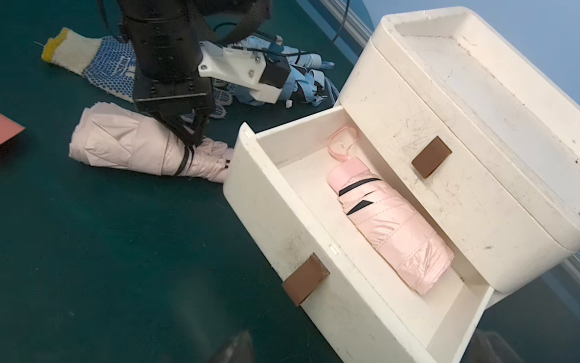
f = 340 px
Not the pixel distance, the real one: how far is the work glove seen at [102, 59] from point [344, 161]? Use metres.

Approx. 0.364 metres

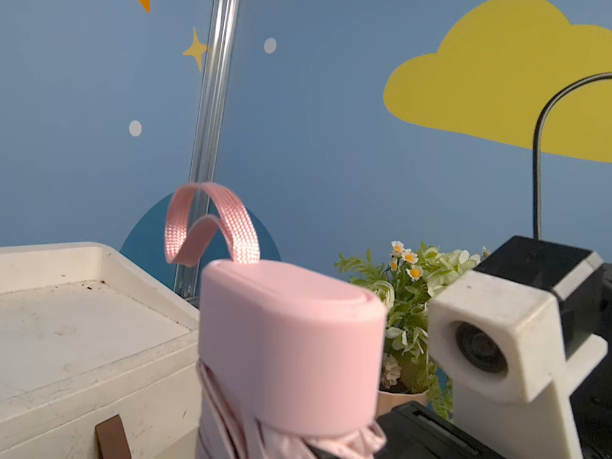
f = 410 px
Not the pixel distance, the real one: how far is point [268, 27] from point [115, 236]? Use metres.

Approx. 0.426 metres

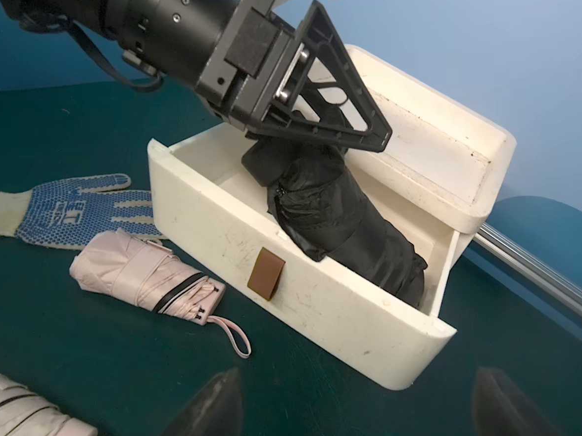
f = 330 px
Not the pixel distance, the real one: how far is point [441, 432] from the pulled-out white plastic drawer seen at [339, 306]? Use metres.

Approx. 0.276 metres

